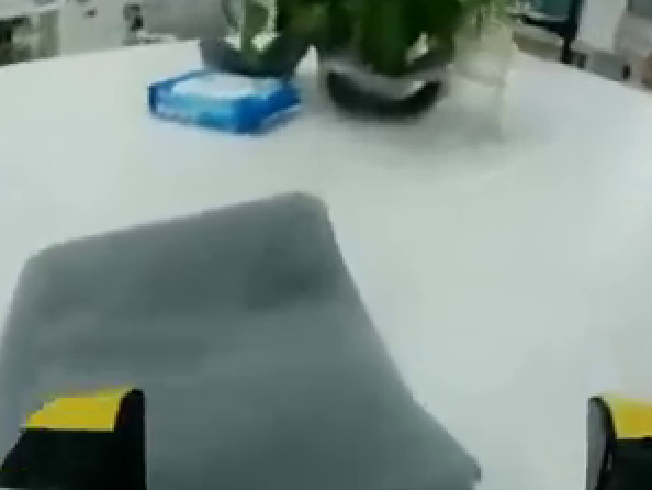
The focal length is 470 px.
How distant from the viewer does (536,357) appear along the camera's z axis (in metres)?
0.243

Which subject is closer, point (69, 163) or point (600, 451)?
point (600, 451)

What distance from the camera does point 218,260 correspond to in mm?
204

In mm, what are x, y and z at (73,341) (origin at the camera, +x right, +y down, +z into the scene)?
(-107, 42, 174)

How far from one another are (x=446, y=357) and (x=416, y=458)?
0.329 feet

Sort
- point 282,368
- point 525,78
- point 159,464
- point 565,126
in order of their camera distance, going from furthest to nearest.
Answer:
point 525,78, point 565,126, point 282,368, point 159,464

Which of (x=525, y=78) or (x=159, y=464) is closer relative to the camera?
(x=159, y=464)

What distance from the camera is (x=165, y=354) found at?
17.9cm

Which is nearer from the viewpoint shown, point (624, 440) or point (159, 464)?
point (624, 440)

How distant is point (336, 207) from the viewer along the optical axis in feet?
1.241

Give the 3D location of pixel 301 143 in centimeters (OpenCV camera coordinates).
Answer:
(-2.6, -10.8, 49.2)

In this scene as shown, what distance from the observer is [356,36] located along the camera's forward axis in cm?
48.6

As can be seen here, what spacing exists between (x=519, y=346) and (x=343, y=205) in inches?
7.38

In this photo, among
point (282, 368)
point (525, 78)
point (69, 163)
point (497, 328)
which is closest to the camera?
point (282, 368)

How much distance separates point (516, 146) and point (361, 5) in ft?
0.884

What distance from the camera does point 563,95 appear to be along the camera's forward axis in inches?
35.90

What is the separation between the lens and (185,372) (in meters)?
0.175

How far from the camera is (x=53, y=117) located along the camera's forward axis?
51.8 centimetres

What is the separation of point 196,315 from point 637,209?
0.464 metres

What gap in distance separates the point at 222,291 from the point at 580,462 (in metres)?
0.185

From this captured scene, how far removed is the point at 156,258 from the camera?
19.9 cm

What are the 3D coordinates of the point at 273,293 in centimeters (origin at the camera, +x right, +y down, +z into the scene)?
(-2.3, 2.1, 20.3)

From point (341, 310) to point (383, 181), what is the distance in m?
0.242
